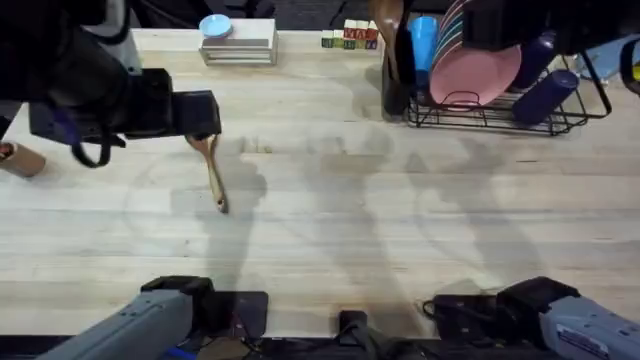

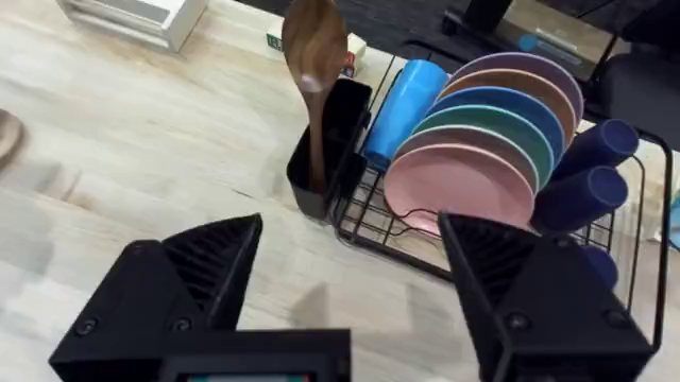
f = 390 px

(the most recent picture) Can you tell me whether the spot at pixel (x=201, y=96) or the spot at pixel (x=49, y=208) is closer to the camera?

The spot at pixel (x=49, y=208).

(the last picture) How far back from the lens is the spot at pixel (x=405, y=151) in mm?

467 mm.

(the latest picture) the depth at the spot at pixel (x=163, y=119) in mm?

566 mm.

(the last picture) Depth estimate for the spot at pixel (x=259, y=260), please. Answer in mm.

505 mm.

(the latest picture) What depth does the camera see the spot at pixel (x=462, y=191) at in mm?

478 mm.

